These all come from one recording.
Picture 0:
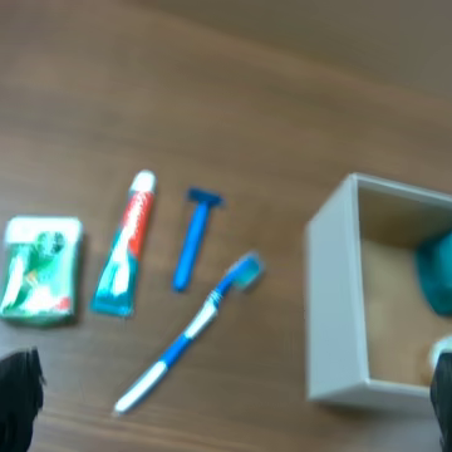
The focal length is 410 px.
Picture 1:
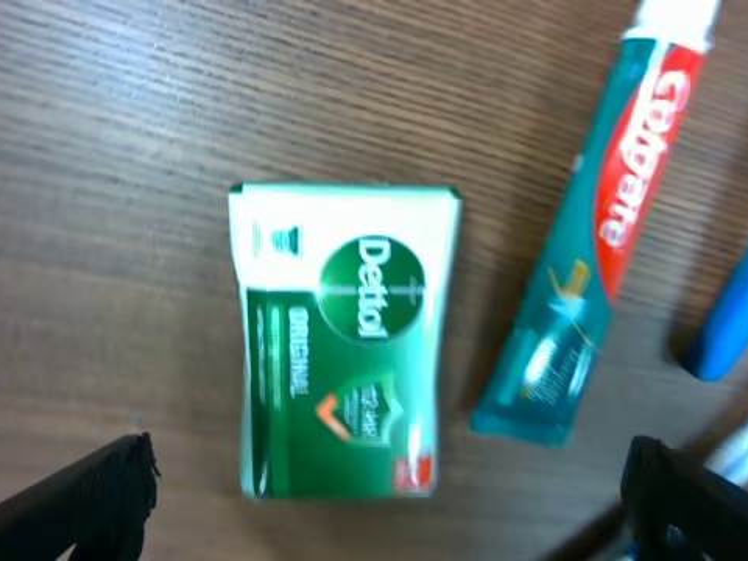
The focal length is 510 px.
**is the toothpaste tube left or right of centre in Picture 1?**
right

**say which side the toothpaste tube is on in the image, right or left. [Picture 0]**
left

